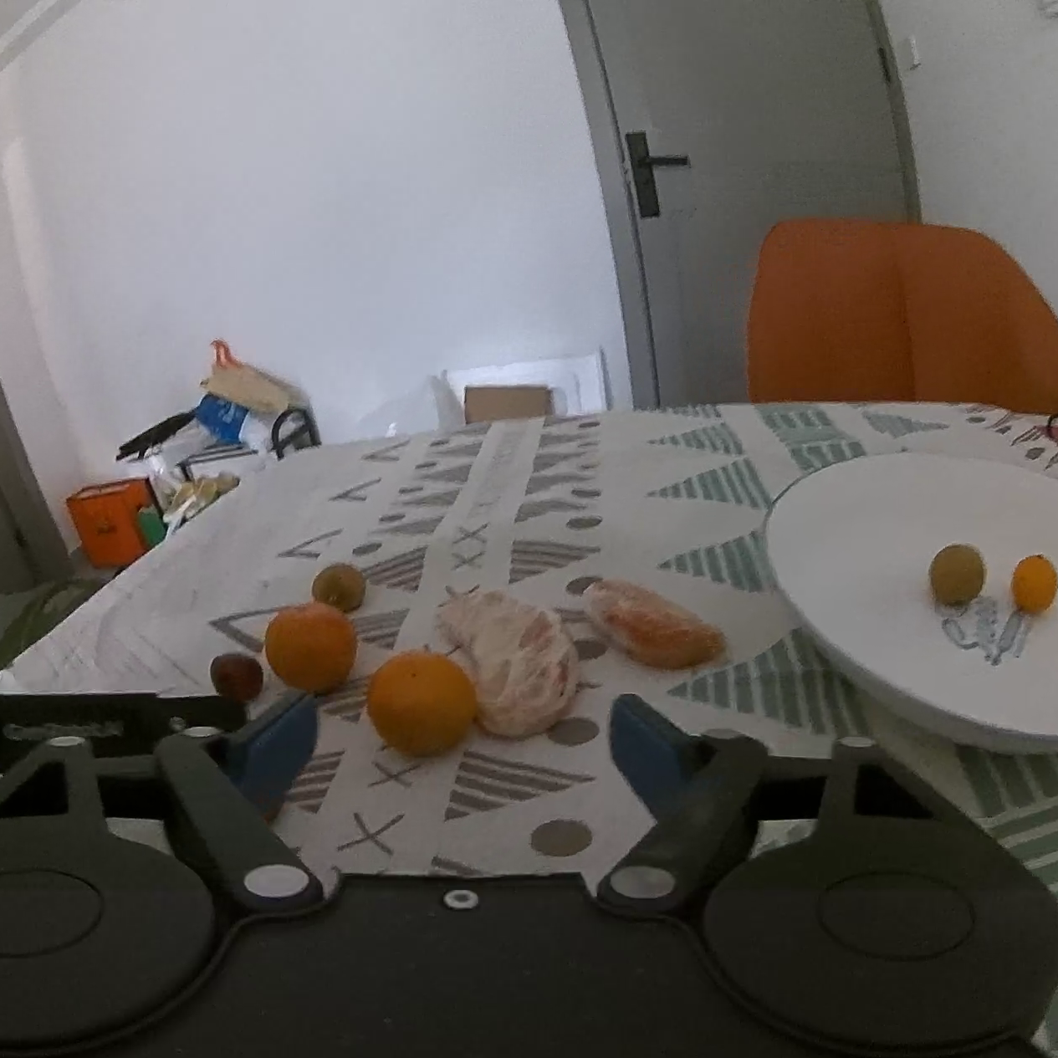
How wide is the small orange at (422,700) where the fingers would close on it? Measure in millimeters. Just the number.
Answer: 39
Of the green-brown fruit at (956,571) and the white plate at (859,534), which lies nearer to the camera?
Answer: green-brown fruit
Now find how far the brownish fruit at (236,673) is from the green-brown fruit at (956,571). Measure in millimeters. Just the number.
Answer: 322
